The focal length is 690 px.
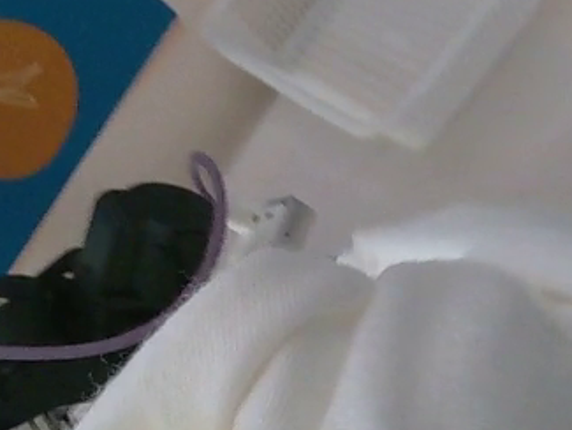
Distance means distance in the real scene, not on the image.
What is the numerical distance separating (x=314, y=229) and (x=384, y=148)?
0.11 metres

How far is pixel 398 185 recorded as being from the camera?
674mm

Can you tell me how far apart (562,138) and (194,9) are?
442 millimetres

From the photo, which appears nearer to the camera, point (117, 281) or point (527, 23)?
point (117, 281)

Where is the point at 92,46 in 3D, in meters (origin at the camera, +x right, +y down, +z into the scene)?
(-0.203, -0.177, 0.754)

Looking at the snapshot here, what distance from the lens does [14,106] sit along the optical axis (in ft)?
2.38

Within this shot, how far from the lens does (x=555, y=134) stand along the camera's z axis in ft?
1.96

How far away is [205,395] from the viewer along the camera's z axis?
3.27 inches

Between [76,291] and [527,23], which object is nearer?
[76,291]

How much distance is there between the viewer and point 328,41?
81.9cm

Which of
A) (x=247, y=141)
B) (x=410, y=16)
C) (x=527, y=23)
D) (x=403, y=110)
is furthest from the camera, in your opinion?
(x=247, y=141)

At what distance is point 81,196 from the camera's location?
2.624ft

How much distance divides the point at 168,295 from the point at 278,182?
38.1cm

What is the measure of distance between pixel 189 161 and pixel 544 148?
43.7 centimetres

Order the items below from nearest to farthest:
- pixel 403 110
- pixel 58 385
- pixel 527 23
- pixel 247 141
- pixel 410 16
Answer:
pixel 58 385, pixel 403 110, pixel 527 23, pixel 410 16, pixel 247 141

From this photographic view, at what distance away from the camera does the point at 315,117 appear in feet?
2.57

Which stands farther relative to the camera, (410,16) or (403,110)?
(410,16)

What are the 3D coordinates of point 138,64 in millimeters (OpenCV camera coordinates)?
(-163, -167, 793)

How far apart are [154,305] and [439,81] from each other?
0.31m

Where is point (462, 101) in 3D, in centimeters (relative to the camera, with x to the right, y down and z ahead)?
(16.9, -10.8, 66.0)

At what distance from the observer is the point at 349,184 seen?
28.02 inches

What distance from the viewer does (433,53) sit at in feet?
2.33

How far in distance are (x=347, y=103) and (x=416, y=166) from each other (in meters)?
0.09
